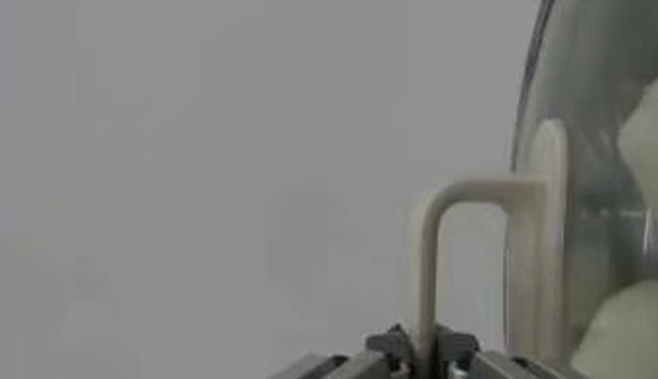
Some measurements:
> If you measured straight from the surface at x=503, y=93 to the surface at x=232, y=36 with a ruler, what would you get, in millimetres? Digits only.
220
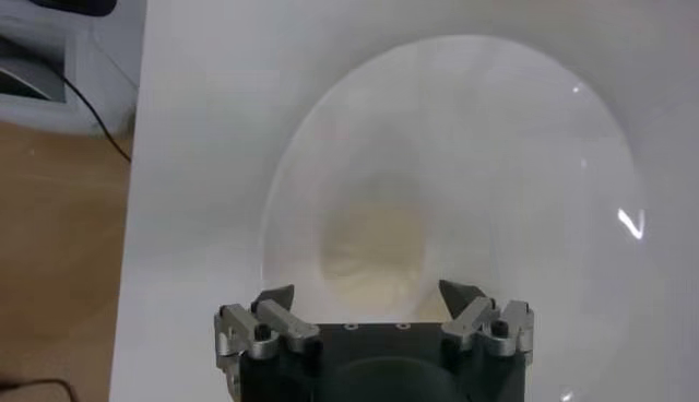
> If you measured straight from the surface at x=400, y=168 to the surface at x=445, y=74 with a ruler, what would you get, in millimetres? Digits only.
75
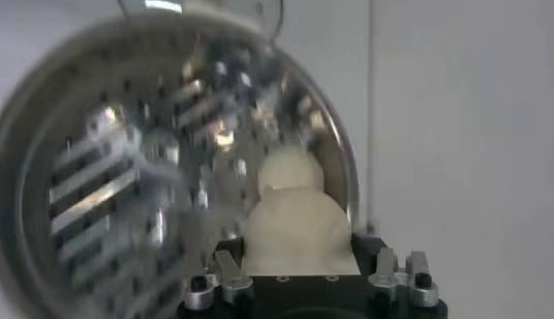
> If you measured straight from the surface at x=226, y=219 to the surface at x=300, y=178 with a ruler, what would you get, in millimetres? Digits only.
86
